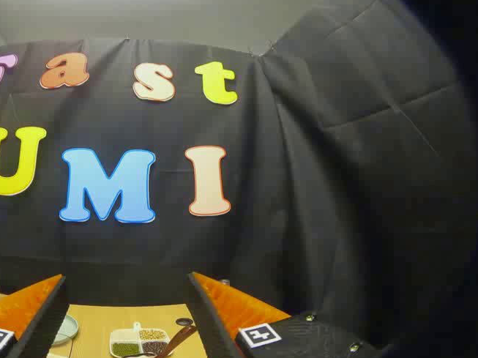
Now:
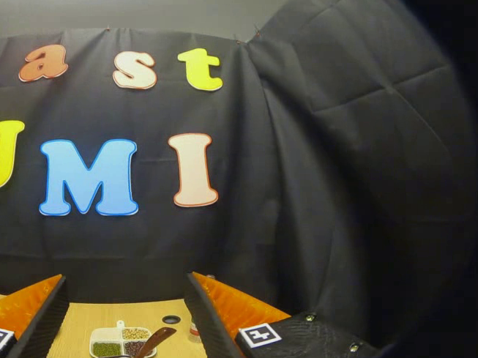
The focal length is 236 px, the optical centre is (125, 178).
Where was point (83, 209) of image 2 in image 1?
[102, 216]
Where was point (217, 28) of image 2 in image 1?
[232, 41]
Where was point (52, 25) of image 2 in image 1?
[71, 32]
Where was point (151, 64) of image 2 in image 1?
[169, 76]
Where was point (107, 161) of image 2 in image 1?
[126, 170]
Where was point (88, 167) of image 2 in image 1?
[108, 175]
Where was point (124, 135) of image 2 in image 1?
[143, 145]
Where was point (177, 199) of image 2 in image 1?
[192, 208]
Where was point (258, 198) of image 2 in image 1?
[268, 208]
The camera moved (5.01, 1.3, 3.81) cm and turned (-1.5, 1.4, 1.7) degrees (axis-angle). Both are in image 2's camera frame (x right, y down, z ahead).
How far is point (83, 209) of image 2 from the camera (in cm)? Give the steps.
Same point in image 1: (102, 216)
Lens distortion: too large to triangulate
Depth: about 81.6 cm
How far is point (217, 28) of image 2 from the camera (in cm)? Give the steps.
Same point in image 1: (232, 41)
Lens distortion: too large to triangulate
Depth: about 195.9 cm
